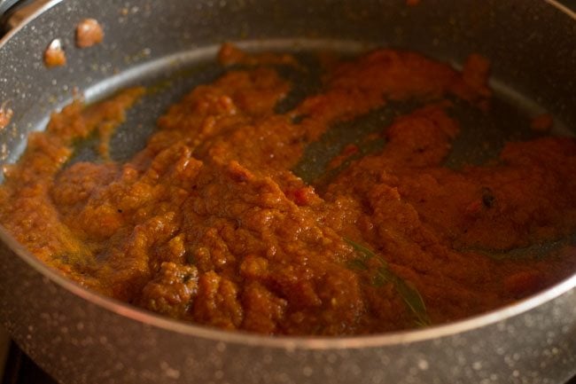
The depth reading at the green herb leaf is 36 centimetres.
